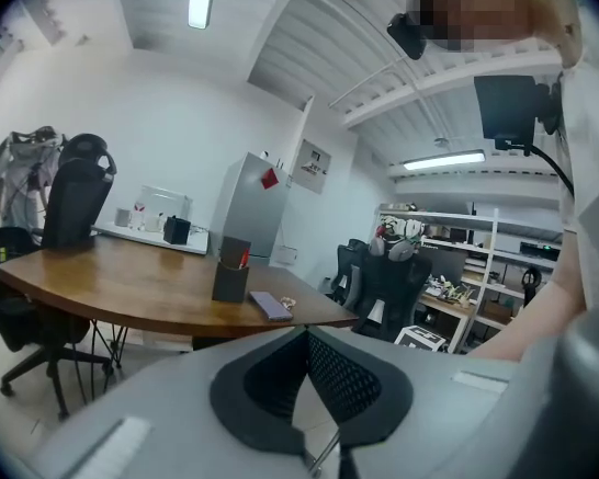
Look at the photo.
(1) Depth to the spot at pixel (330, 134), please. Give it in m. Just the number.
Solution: 2.19
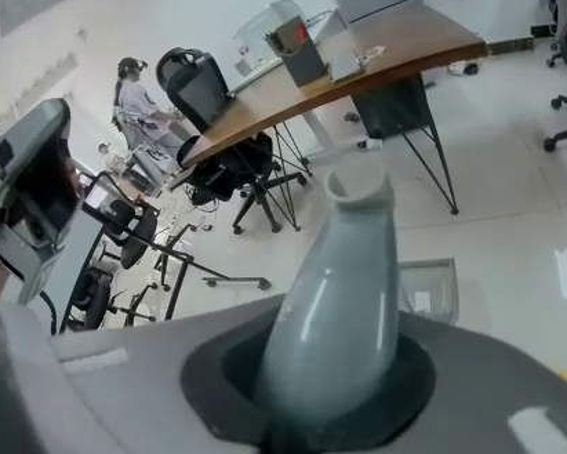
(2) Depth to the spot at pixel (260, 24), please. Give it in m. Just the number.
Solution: 0.88
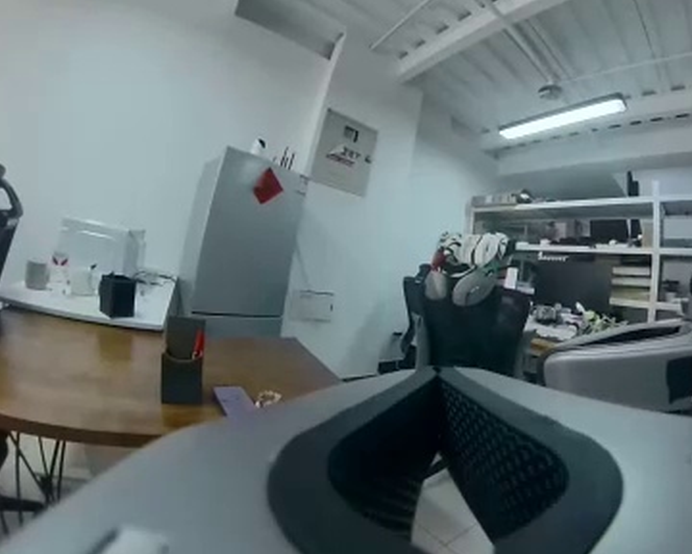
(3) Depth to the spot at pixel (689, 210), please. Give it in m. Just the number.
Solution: 1.30
